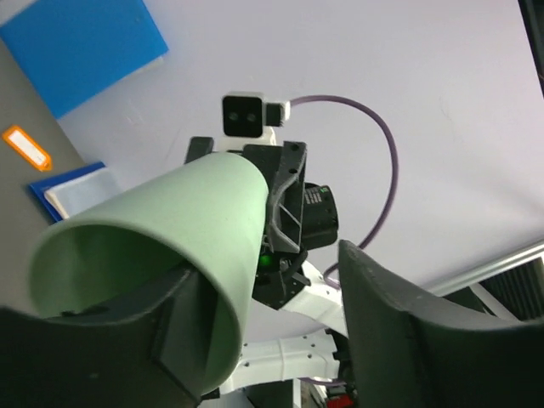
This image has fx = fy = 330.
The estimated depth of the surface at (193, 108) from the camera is 716 millimeters.
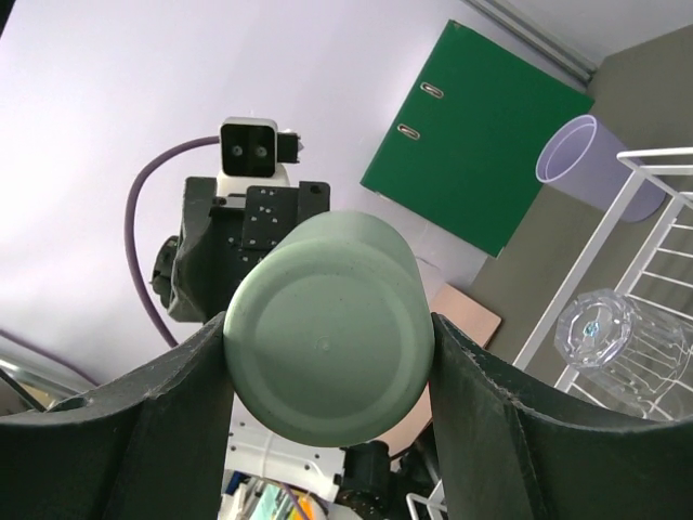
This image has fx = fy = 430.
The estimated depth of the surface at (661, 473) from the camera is 43 millimeters.
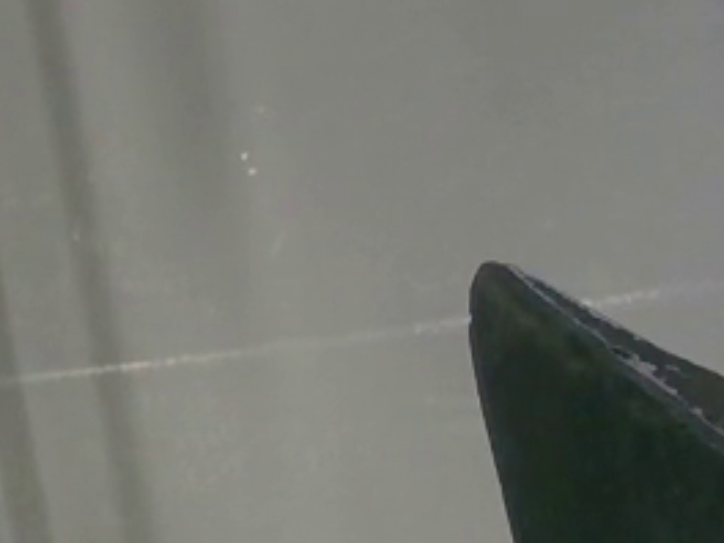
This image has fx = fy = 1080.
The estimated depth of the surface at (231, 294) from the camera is 337 millimeters.
